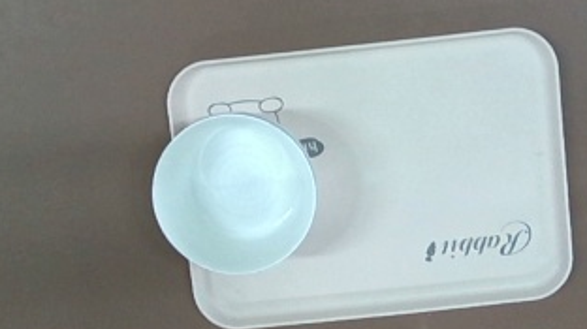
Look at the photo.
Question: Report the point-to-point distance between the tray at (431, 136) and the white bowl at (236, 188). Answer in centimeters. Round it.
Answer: About 16 centimetres.

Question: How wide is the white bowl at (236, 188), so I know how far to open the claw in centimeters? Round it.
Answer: Maybe 12 centimetres.

